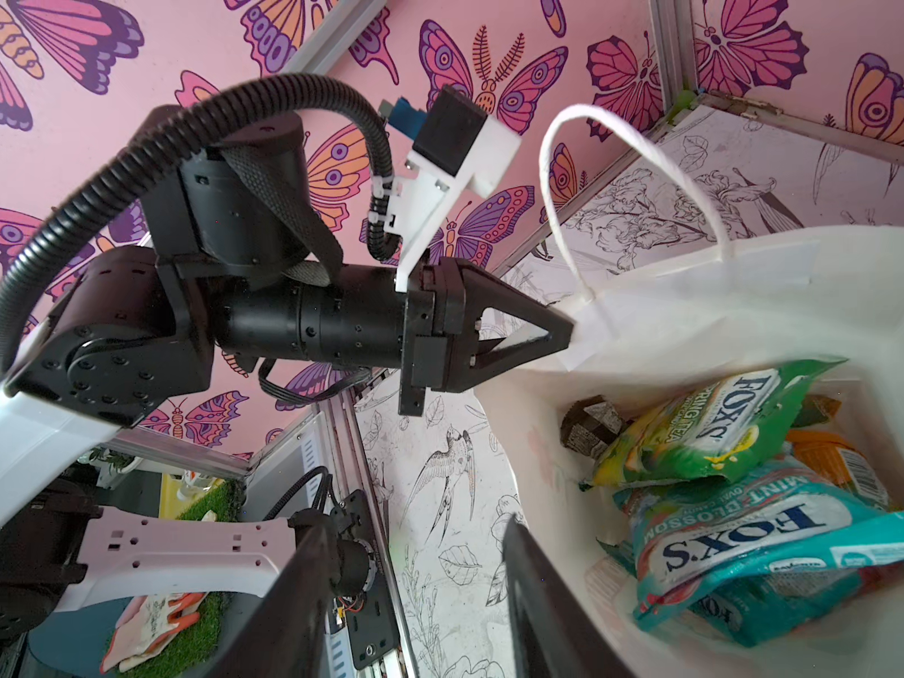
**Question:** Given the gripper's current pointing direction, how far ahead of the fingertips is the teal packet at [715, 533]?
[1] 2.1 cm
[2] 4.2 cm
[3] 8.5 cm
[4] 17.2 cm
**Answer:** [3] 8.5 cm

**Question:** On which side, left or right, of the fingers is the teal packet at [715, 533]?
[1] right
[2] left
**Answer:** [1] right

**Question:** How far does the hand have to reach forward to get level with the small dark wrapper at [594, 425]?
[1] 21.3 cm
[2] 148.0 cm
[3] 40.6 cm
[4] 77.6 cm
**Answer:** [1] 21.3 cm

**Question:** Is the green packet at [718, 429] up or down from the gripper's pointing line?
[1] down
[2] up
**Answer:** [1] down

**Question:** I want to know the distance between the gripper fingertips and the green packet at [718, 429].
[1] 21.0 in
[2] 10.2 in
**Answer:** [2] 10.2 in

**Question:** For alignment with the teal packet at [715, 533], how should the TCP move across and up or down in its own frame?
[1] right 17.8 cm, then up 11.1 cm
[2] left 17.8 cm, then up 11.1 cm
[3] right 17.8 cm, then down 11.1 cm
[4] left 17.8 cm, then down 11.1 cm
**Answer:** [3] right 17.8 cm, then down 11.1 cm

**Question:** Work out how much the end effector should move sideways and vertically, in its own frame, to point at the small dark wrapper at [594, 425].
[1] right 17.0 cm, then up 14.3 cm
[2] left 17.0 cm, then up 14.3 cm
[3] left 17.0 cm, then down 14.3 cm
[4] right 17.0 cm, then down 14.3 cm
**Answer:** [4] right 17.0 cm, then down 14.3 cm

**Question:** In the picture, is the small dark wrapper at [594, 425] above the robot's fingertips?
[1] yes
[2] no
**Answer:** [1] yes

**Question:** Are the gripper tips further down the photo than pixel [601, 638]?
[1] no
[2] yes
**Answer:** [1] no

